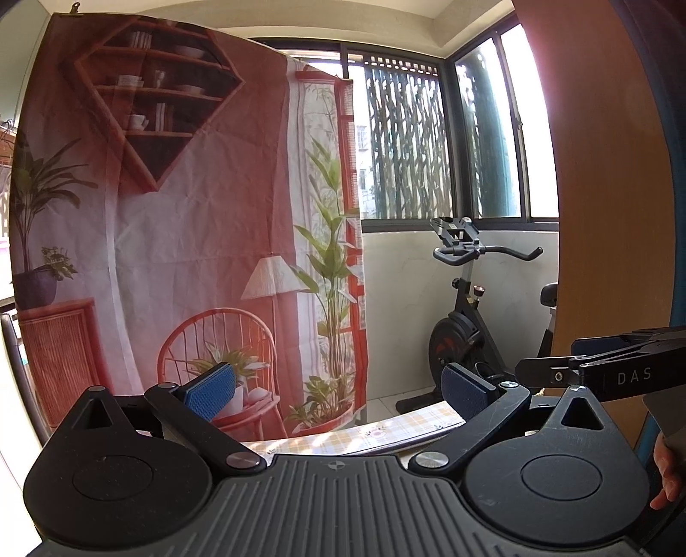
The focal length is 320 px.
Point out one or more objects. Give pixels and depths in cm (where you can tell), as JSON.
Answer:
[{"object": "exercise bike", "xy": [472, 316], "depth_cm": 140.6}, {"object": "wooden panel", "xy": [609, 171]}]

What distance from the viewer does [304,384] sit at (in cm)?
113.8

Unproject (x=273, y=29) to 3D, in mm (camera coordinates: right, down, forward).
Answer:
(-391, -1610, 1467)

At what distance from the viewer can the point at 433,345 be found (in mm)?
1725

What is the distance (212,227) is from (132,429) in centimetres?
83.6

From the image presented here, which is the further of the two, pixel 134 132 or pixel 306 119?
pixel 306 119

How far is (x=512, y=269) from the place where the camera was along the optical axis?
1451mm

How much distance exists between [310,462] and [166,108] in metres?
0.91

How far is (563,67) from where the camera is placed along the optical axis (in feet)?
1.45

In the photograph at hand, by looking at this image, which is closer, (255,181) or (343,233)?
(255,181)

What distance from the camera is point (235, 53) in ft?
2.56

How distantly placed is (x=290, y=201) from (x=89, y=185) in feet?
2.09

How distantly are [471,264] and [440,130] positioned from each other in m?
1.03

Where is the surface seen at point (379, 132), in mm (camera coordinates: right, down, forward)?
(257, -965, 1787)

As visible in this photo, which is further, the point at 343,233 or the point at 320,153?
the point at 343,233

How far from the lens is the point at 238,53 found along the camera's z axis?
0.79m

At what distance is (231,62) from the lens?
2.549 feet

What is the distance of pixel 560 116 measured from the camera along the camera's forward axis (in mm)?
500
